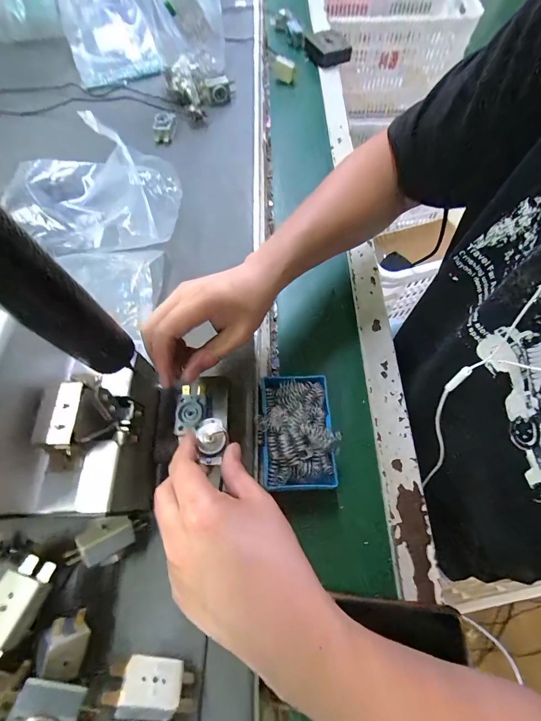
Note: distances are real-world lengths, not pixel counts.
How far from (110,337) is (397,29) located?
1.644m

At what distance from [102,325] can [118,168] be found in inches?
13.04

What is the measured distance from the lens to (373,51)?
1.205m

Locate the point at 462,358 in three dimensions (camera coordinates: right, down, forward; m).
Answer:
(0.181, -0.002, 0.301)

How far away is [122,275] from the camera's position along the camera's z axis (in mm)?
400

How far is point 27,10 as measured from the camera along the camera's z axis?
535mm

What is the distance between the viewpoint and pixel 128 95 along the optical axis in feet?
1.676

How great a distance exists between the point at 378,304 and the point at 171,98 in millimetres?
483

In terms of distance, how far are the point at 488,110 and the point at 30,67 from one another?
32.64 inches

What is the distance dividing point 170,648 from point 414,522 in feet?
0.779

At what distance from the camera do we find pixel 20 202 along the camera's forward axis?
1.242 ft

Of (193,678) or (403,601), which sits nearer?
(193,678)

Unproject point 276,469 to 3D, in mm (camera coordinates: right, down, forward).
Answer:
(6, 104, 305)

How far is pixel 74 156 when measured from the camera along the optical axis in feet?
2.055

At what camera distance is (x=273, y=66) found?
2.149 ft

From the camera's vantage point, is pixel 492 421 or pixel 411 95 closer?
pixel 492 421

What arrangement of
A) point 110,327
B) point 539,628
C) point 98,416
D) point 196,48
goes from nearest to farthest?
point 110,327 < point 98,416 < point 196,48 < point 539,628

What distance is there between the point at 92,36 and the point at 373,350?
700mm

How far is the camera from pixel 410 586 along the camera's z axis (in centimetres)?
28.8

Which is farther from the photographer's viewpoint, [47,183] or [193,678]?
[47,183]

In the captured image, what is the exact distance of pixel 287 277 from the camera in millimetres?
308

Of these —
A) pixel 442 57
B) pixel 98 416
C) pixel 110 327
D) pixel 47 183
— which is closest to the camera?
pixel 110 327

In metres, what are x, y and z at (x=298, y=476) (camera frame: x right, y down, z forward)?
(0.027, 0.111, 0.308)
